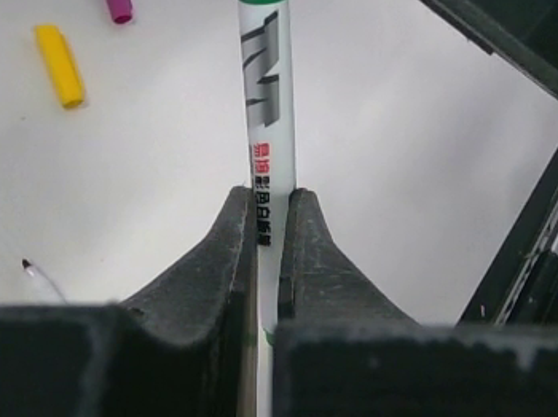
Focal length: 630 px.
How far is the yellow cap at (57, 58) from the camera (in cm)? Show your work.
Physical size ≈ 4.4 cm
Edges: (44, 24), (76, 106)
Apparent size = √((76 - 44)² + (106 - 24)²) = 88 px
Depth = focal length · physical size / apparent size = 630 · 4.4 / 88 = 31.5 cm
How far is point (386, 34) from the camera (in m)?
0.452
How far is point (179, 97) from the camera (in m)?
0.337
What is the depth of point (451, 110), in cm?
45.9
